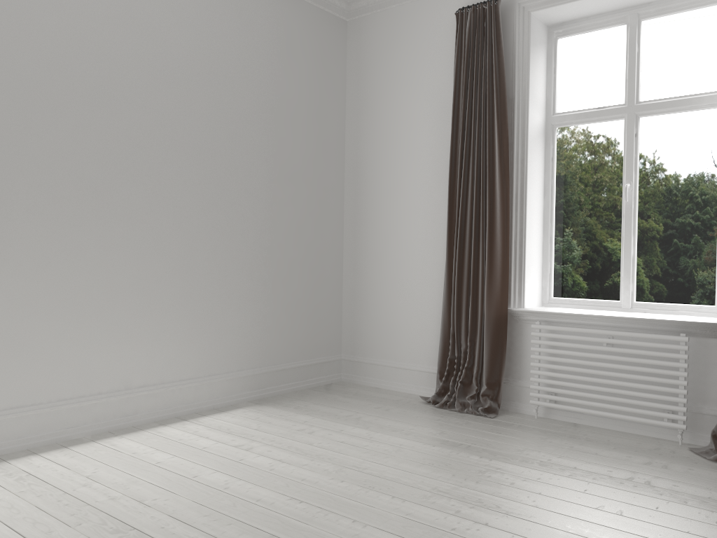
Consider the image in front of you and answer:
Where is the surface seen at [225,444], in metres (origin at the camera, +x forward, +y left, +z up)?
(3.25, 0.70, -0.92)

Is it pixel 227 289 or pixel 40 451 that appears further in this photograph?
pixel 227 289

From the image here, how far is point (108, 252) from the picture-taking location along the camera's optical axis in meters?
3.45

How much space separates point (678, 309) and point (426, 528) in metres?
2.37

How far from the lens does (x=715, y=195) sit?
3.67m

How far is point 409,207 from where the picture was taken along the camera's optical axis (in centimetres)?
461

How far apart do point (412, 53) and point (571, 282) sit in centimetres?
202

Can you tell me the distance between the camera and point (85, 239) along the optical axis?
335 cm

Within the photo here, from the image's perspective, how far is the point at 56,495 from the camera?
2521 millimetres

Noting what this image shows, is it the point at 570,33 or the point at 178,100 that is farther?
the point at 570,33

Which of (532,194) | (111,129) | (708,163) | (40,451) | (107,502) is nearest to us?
(107,502)

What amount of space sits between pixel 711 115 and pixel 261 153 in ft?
9.30

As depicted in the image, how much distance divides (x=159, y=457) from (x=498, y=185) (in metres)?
2.57

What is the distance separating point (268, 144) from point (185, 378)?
1.69 m

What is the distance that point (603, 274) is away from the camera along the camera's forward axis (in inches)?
160

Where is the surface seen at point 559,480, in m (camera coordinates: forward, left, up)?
(2.79, -0.91, -0.95)

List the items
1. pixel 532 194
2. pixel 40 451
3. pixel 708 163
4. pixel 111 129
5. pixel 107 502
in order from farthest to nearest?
pixel 532 194, pixel 708 163, pixel 111 129, pixel 40 451, pixel 107 502

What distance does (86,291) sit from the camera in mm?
3354

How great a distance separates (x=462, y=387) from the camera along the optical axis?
4146mm

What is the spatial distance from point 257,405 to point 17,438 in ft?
4.80

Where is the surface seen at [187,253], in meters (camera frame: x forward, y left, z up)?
(3.85, 1.06, 0.10)

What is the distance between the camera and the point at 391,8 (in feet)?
15.4

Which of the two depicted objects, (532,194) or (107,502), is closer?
(107,502)
